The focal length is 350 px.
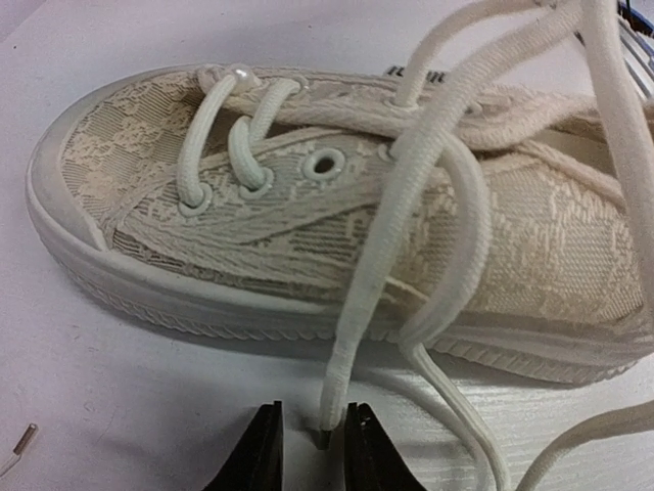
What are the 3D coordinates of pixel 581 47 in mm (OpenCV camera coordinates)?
(212, -154, 194)

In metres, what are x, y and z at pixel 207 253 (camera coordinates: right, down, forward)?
(-0.023, 0.003, 0.071)

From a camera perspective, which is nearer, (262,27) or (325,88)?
(325,88)

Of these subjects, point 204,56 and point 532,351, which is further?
point 204,56

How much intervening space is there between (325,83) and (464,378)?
101mm

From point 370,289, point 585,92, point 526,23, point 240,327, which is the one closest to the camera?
point 370,289

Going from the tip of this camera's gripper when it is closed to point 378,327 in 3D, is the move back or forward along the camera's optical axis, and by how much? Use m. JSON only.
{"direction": "back", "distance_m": 0.021}

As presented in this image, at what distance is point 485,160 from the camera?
2.43 inches

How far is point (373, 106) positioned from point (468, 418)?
0.311 ft

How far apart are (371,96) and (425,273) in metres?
0.05

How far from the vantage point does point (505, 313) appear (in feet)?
0.20

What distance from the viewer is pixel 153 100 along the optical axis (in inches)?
4.20

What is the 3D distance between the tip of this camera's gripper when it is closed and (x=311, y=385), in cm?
1.1

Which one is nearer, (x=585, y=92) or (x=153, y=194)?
(x=153, y=194)

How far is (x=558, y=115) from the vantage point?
6.5 cm

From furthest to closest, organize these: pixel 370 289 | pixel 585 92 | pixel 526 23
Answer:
pixel 526 23
pixel 585 92
pixel 370 289

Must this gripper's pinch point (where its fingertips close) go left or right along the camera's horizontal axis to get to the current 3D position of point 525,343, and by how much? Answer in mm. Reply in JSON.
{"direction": "right", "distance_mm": 51}

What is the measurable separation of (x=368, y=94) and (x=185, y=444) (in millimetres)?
120

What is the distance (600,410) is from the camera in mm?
87

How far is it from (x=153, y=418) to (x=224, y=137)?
94 millimetres

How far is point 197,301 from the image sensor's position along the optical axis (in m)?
0.08

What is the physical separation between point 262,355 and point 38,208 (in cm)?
8.7

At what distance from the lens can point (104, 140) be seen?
9.9cm

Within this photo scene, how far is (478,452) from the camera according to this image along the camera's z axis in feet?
0.29

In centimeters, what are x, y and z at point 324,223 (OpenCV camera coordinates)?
(0.1, -0.3, 6.6)

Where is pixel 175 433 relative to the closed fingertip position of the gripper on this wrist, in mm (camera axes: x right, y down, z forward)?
(-48, 13, 3)

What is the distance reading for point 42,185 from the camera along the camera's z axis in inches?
3.34
